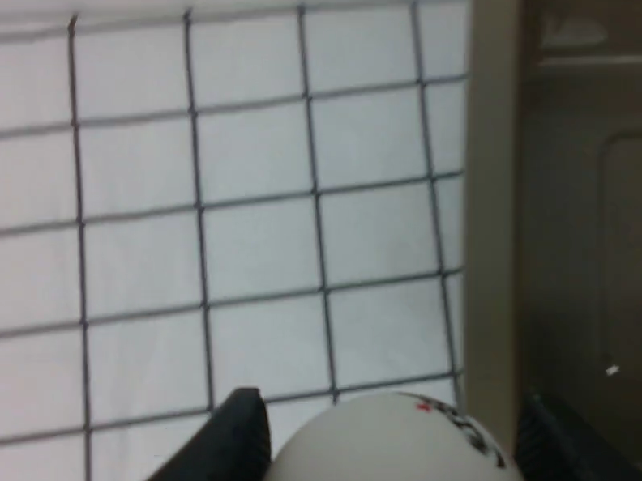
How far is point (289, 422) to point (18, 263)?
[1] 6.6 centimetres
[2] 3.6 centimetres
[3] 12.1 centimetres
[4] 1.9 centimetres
3
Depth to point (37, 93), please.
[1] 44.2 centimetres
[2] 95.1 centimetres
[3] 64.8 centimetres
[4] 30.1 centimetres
4
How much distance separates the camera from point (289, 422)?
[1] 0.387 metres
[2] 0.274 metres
2
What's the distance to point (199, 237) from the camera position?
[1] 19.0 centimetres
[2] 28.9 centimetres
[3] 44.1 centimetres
2
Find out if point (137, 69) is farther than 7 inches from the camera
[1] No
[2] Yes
2
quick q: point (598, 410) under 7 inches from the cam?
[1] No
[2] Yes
1
